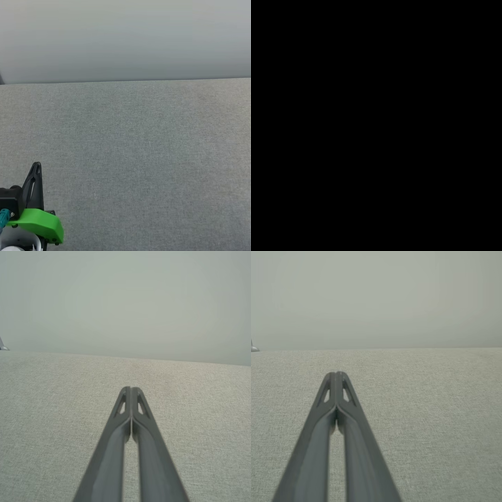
Is the distance from the camera to the spot at [360, 252] smaller than the distance from the camera to the spot at [390, 407]?
no
does the camera sit more than 10 cm from the spot at [258, 392]
yes
depth of the spot at [413, 402]
(Unit: centimetres)
32.1
From where this photo was taken, how far away is the spot at [335, 473], in centimetres?
21.3
How much greater is the camera distance to the spot at [460, 283] than to the spot at [380, 256], in centimetres?
9.4
Roughly how far is the spot at [380, 256] from the spot at [390, 407] in the actual scene, in centimetres?
46.0
How far is the spot at [413, 402] located from the spot at [335, 473], in centimetres?
16.4
